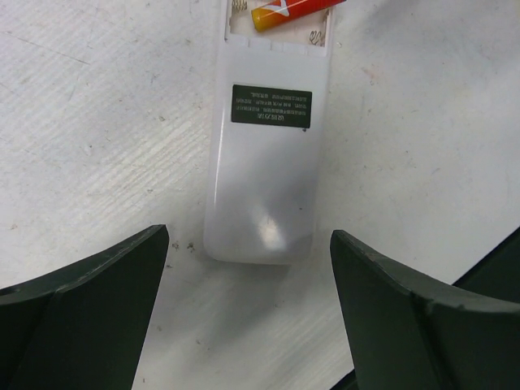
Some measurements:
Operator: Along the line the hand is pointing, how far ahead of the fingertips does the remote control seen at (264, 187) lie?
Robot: 17 mm.
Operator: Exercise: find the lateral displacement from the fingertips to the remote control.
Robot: Right 8 mm.
